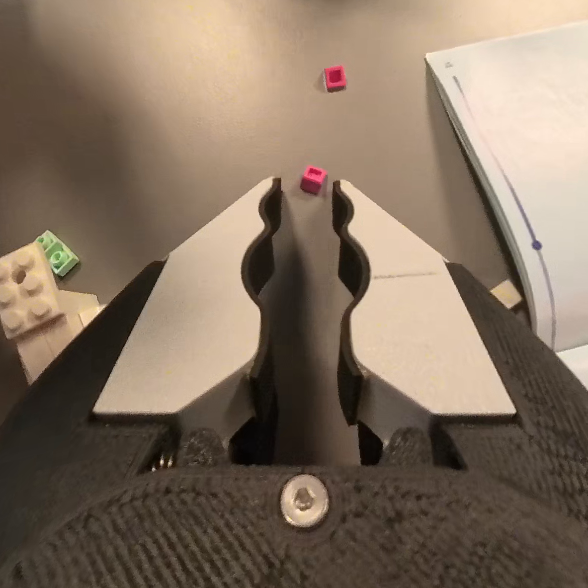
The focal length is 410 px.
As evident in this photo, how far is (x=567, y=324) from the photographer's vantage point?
0.442ft

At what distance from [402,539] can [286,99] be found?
149 millimetres

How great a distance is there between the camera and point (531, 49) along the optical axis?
14.8cm

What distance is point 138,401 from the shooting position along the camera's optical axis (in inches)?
2.80

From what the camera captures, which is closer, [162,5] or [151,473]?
[151,473]

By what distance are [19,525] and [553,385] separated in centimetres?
8.0

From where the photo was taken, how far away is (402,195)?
0.489 feet

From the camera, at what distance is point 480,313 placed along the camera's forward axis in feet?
0.270

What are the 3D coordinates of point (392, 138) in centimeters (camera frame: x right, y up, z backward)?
(4.0, 6.3, -15.1)

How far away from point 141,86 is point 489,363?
162 mm

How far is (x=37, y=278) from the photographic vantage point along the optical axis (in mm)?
124

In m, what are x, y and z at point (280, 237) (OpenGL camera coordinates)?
(-0.004, 0.023, -0.150)

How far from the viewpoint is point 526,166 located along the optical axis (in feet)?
0.446

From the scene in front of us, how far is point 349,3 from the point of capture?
0.156 metres

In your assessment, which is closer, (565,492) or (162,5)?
(565,492)

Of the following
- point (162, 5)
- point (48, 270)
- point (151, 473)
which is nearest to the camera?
point (151, 473)

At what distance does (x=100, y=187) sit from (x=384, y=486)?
14.6 centimetres

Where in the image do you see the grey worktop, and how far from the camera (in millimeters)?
(149, 71), 158 millimeters

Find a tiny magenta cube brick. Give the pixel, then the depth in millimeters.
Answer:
(313, 179), 144 millimeters
